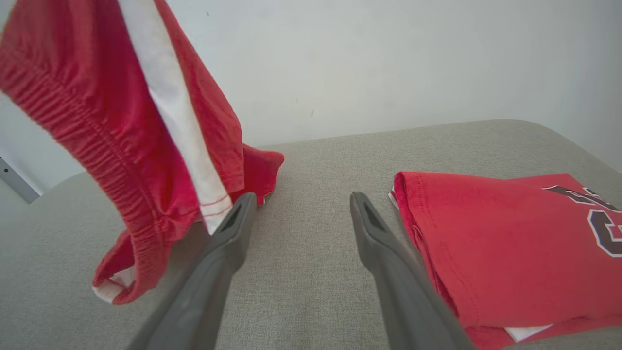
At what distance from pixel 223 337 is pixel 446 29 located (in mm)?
604

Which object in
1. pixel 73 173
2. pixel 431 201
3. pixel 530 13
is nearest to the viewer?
pixel 431 201

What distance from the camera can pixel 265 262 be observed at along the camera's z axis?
0.789 feet

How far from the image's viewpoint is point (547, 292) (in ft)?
0.517

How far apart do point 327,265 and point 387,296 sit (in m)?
0.165

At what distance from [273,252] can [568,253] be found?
249 millimetres

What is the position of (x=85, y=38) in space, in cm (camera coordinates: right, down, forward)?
(-8.8, -5.3, 8.9)

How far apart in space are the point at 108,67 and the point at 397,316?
142 millimetres

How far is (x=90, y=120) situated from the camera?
0.324 ft

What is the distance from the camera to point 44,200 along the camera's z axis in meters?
0.458

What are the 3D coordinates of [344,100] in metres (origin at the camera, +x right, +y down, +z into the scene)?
(0.081, -0.173, 0.559)

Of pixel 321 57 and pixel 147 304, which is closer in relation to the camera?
pixel 147 304

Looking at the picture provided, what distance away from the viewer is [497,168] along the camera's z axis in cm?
30.3

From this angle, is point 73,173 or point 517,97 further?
point 73,173

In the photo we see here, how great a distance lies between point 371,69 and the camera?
1.688ft

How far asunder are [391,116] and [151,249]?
550 millimetres

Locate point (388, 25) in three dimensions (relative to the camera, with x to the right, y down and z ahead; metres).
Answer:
(0.157, -0.295, 0.464)

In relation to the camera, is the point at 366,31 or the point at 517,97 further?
the point at 517,97

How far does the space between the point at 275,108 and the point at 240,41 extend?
0.529 feet

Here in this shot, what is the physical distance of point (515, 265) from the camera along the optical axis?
0.172 meters

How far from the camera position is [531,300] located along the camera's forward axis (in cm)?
15.6

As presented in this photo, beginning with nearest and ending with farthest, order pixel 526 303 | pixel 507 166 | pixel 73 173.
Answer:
pixel 526 303
pixel 507 166
pixel 73 173

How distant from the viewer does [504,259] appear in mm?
176
